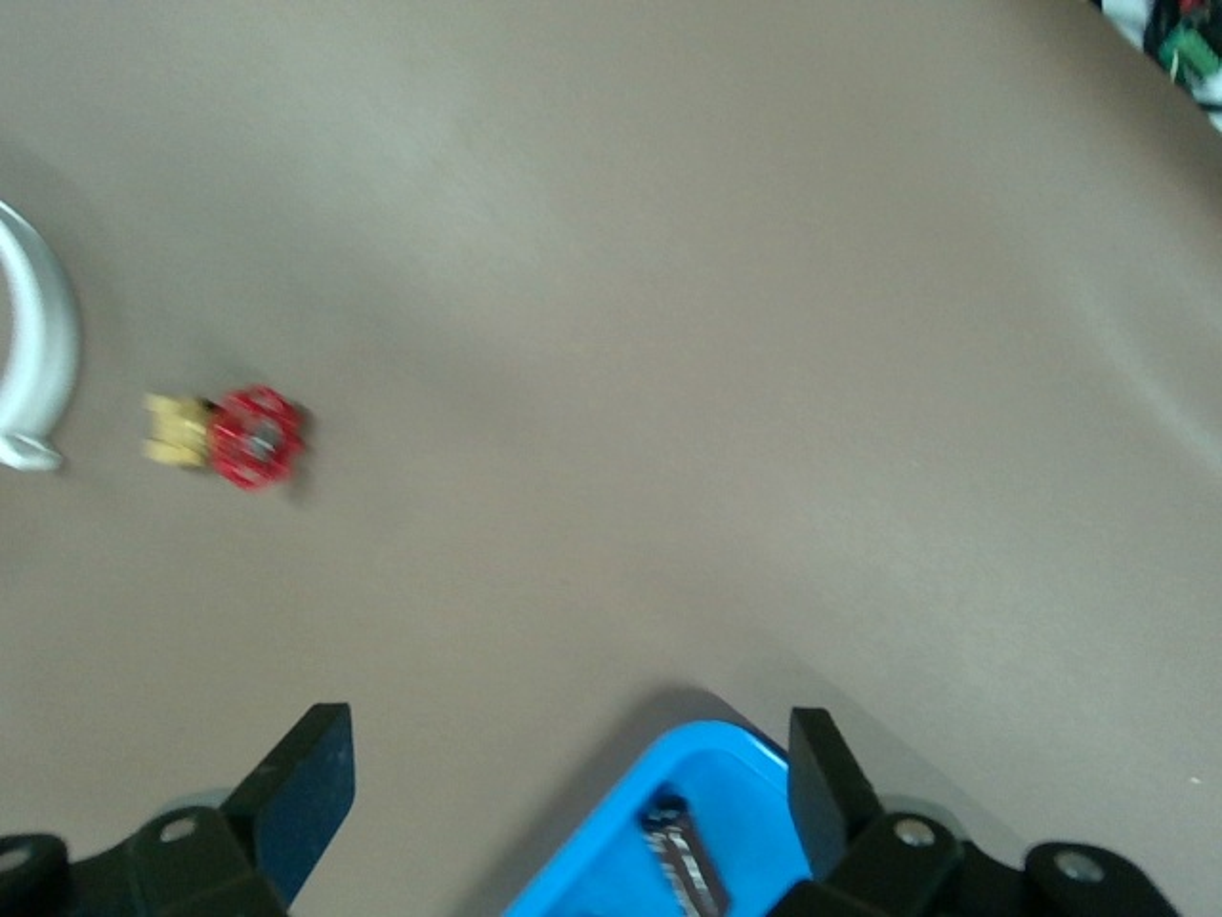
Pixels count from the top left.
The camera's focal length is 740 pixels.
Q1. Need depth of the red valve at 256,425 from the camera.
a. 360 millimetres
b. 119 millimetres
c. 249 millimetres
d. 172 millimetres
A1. a

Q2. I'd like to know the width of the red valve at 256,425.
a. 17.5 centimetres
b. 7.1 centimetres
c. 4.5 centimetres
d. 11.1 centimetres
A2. c

